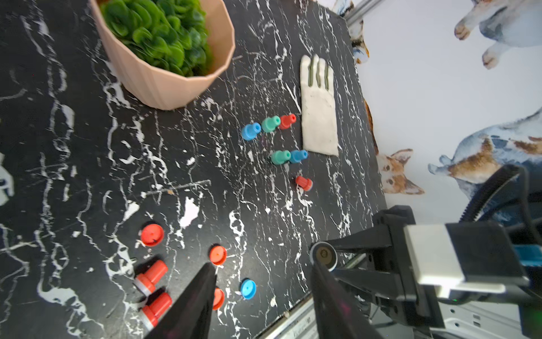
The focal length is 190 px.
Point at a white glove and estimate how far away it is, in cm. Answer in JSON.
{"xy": [319, 118], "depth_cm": 48.5}
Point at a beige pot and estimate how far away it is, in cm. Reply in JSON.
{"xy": [162, 89], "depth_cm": 20.7}
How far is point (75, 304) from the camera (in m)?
0.205
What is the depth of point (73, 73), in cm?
23.2
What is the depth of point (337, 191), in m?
0.500
